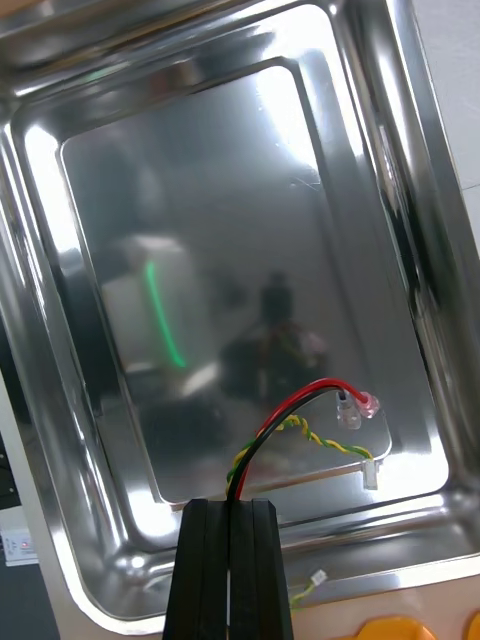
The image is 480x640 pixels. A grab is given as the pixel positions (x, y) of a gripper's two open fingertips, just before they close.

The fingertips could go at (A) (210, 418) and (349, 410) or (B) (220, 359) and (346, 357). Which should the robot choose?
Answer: A

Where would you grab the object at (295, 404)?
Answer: [[237, 388], [326, 411]]

